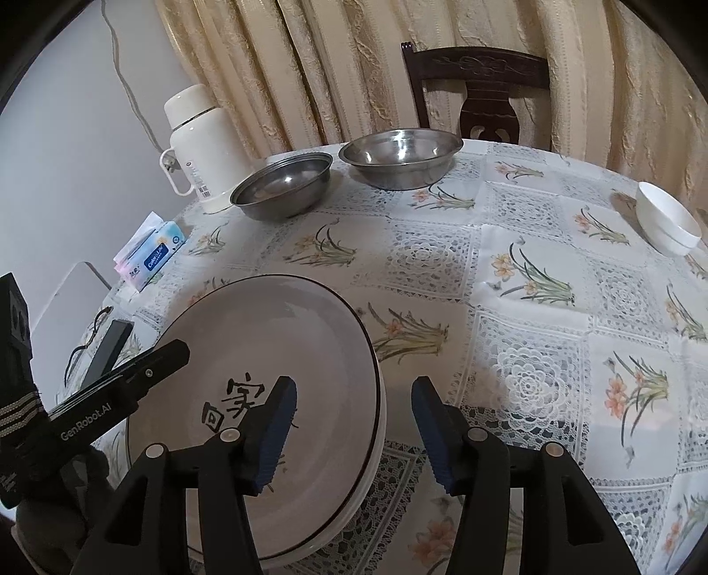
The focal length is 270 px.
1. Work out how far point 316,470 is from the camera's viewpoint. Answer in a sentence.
In camera coordinates, point 316,470 has a depth of 120 millimeters.
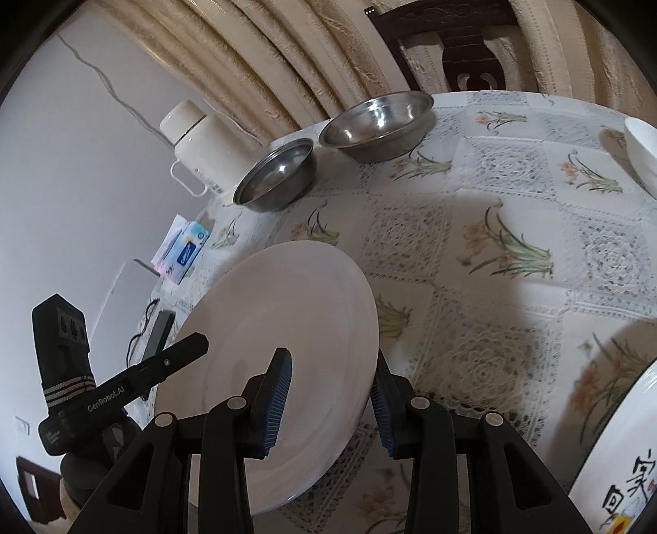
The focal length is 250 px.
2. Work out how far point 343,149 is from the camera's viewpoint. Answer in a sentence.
In camera coordinates, point 343,149 has a depth of 270 millimeters.
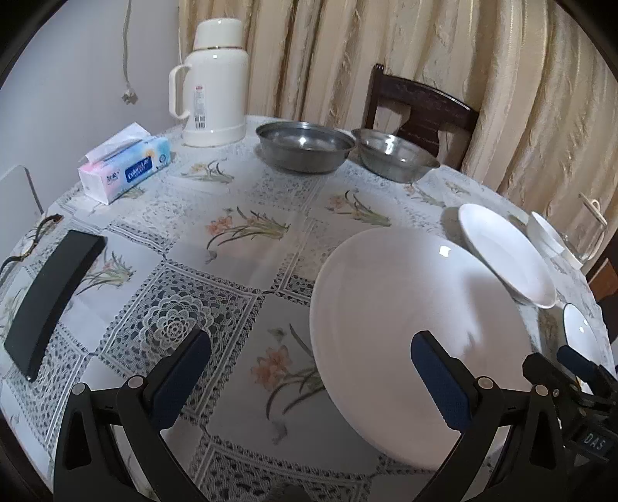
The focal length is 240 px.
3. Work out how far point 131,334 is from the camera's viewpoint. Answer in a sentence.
In camera coordinates, point 131,334 has a depth of 126 millimeters.
